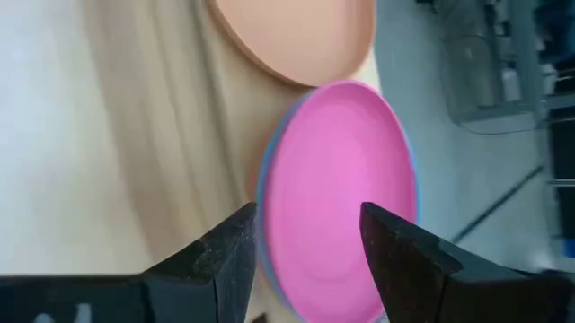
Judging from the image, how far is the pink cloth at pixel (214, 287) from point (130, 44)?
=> pink cloth not found
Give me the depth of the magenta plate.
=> 0.246 meters
